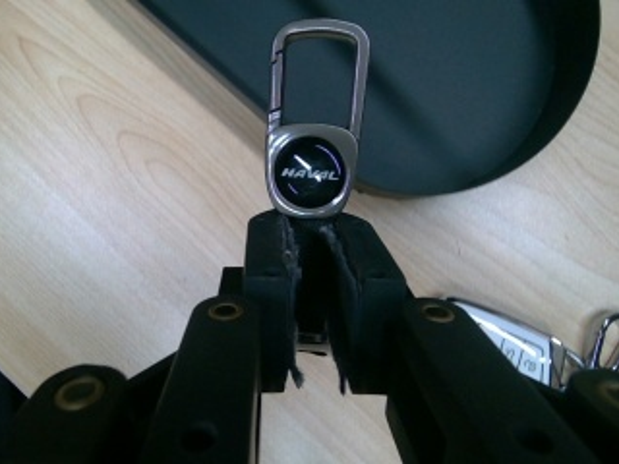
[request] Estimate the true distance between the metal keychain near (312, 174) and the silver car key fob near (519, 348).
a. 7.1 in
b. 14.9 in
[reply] a
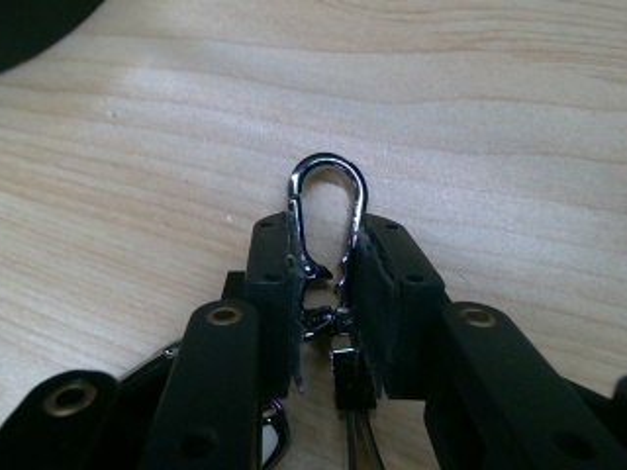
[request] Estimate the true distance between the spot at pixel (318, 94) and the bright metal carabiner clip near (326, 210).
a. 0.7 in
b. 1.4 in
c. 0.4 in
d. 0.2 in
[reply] b
